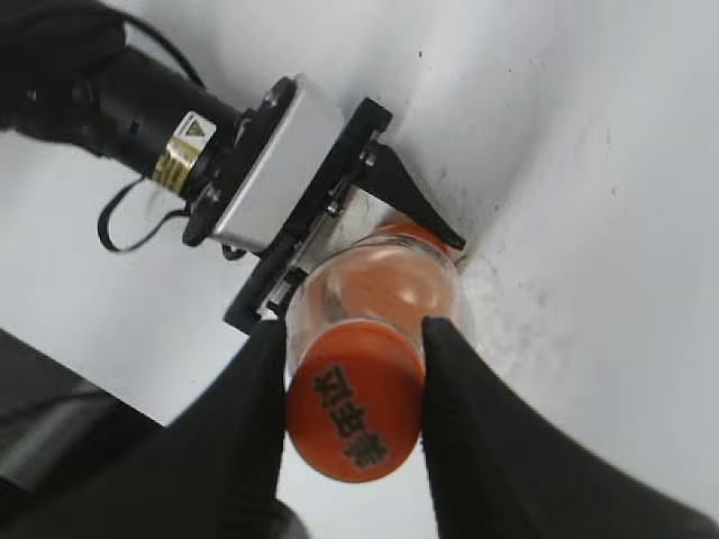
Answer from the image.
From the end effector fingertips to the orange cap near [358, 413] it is 2.0cm.
